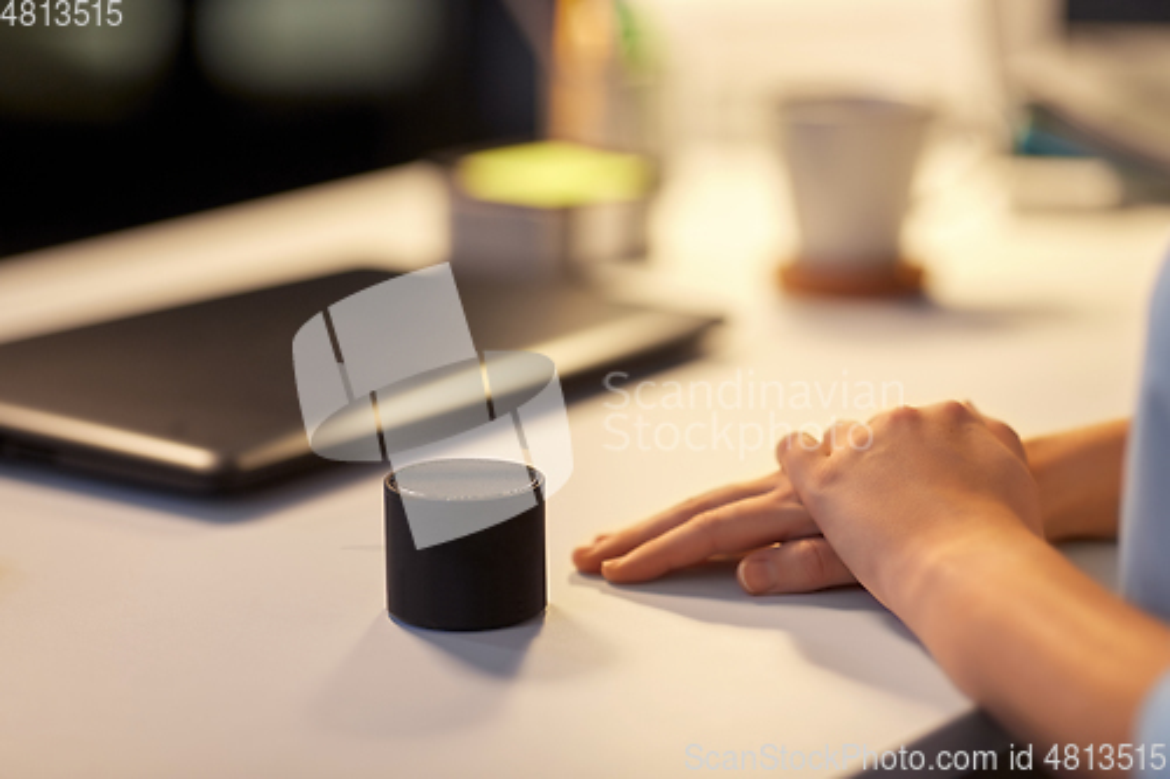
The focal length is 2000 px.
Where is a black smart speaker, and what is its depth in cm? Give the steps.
Location: (469, 557)
Endpoints: (464, 628), (466, 459)
Apparent span = sqrt((466 - 464)**2 + (628 - 459)**2) = 169 px
True span ~ 5.6 cm
Distance = focal length * true span / apparent span = 2000 * 5.6 / 169 = 66.3 cm
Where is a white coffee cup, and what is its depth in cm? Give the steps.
Location: (850, 176)
Endpoints: (848, 270), (855, 97)
Apparent span = sqrt((855 - 848)**2 + (270 - 97)**2) = 173 px
True span ~ 9.6 cm
Distance = focal length * true span / apparent span = 2000 * 9.6 / 173 = 111.0 cm
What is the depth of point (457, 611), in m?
0.667
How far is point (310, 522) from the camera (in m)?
0.757
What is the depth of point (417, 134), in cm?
115.1
